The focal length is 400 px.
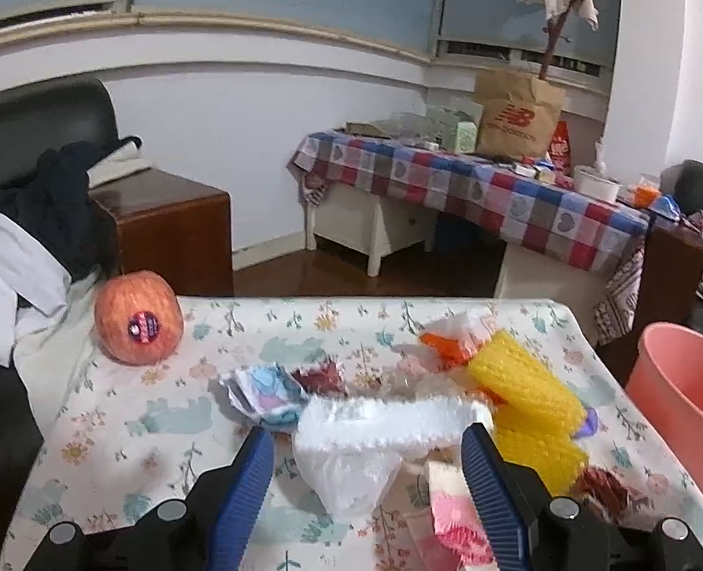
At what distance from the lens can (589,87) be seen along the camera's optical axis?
1381mm

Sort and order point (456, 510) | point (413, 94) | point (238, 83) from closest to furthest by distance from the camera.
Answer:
point (456, 510)
point (238, 83)
point (413, 94)

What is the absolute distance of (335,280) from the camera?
1.572 m

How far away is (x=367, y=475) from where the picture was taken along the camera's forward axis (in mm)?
189

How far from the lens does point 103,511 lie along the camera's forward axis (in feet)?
0.592

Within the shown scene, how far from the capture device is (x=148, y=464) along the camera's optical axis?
0.723 feet

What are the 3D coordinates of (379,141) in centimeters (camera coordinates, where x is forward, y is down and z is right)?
(149.1, -56.9, 10.4)

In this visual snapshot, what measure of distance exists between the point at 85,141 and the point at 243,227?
0.840 m

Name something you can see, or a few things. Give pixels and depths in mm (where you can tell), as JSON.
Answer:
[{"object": "checkered table", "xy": [477, 192], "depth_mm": 1173}, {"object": "bucket", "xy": [696, 397]}]

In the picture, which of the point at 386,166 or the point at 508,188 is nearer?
the point at 508,188

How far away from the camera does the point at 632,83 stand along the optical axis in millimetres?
1154

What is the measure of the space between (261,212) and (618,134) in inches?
59.34

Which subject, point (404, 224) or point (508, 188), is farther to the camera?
point (404, 224)

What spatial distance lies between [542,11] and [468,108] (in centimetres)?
76.9

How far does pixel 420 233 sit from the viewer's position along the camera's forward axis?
178.1 centimetres

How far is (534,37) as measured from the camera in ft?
4.928

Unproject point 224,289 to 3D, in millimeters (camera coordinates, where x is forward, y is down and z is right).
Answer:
(607, 3, -200)

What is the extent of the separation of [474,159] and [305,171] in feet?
2.242
